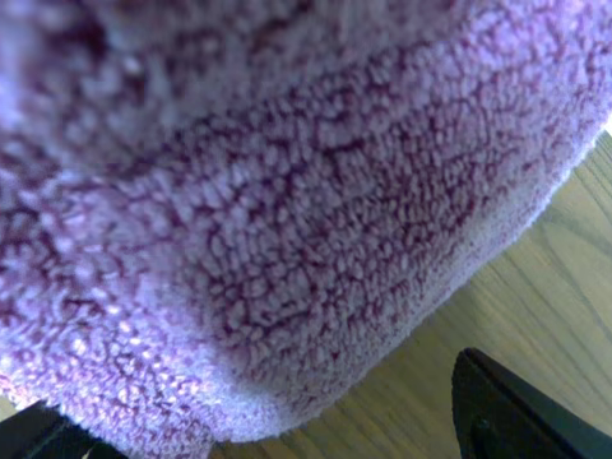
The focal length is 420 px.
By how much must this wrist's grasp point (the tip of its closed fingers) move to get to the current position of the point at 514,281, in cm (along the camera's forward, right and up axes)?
(9.6, 9.7, 1.0)

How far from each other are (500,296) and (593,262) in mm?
74

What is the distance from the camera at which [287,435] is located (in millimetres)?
133

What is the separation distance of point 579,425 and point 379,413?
9.3 cm

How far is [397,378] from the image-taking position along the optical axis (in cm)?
15.3

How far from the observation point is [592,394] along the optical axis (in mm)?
190

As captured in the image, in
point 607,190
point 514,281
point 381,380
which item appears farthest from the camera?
point 607,190

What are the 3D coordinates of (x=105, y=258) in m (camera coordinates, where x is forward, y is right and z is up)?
(0.048, -0.024, -0.003)

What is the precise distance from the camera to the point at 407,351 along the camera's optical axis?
0.520 feet

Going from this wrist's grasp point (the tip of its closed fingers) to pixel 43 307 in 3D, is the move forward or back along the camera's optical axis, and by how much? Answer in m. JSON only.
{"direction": "back", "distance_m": 0.048}

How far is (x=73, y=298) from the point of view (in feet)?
0.159

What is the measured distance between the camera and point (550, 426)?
0.199 ft

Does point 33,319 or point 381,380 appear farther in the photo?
point 381,380

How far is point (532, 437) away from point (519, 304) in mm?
140

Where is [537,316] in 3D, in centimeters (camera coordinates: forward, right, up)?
(19.1, 10.7, -4.0)

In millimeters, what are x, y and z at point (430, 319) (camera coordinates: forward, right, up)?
(167, 50, -36)

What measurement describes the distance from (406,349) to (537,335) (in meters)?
0.073

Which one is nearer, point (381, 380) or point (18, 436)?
point (18, 436)

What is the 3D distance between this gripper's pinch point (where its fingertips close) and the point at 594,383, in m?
0.172

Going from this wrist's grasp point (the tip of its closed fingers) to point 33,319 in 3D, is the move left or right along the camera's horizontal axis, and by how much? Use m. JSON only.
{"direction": "left", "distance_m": 0.031}

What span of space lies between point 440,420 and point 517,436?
0.315 feet

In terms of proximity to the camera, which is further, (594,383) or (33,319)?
(594,383)

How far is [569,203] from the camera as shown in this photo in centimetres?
22.4

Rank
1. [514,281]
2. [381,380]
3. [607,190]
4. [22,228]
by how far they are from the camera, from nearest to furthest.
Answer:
[22,228] → [381,380] → [514,281] → [607,190]

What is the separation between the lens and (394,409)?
0.149 metres

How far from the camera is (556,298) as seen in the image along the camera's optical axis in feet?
0.654
